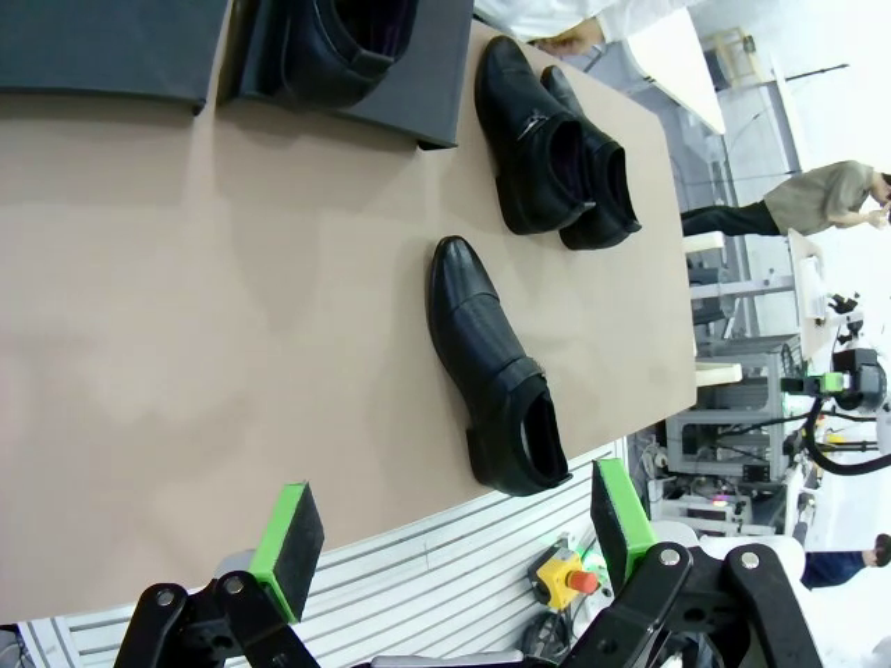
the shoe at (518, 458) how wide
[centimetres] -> 7.8 cm
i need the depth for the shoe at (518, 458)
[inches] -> 18.4 in
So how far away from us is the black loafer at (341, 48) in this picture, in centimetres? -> 27.4 cm
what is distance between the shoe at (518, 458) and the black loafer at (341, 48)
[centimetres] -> 37.5 cm
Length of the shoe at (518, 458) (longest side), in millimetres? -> 265 mm
